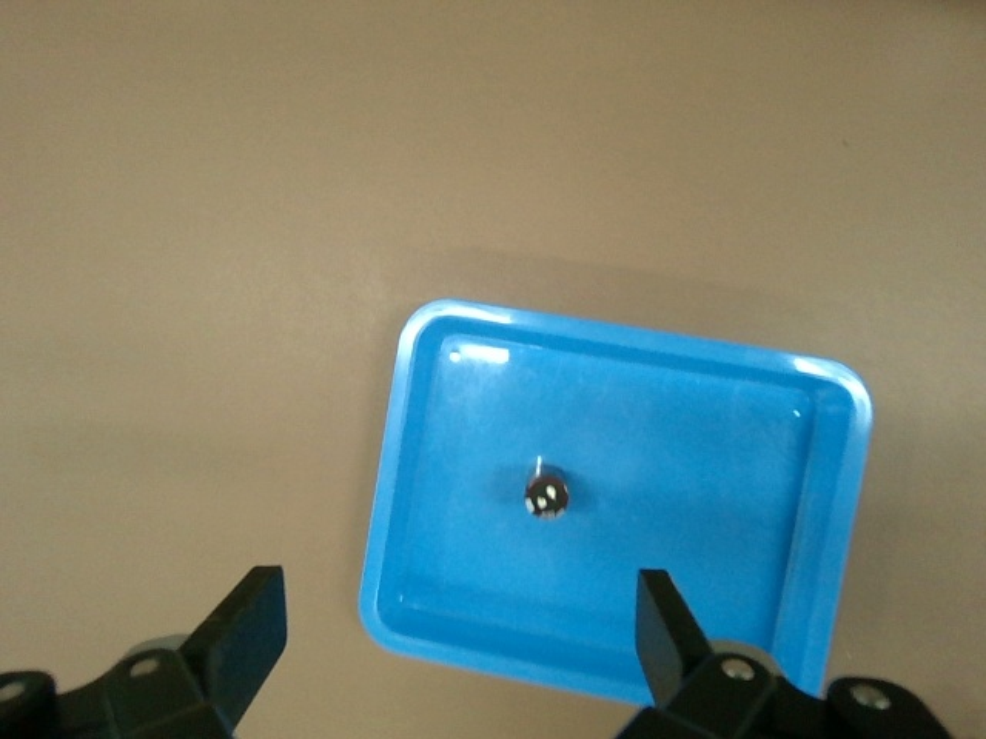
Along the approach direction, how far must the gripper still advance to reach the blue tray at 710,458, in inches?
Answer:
Still 10.9 in.
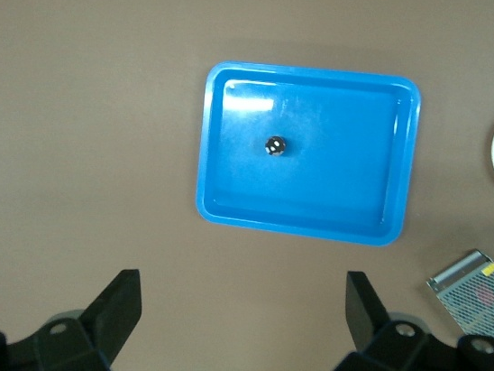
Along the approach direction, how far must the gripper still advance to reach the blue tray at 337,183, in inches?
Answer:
Still 16.3 in.
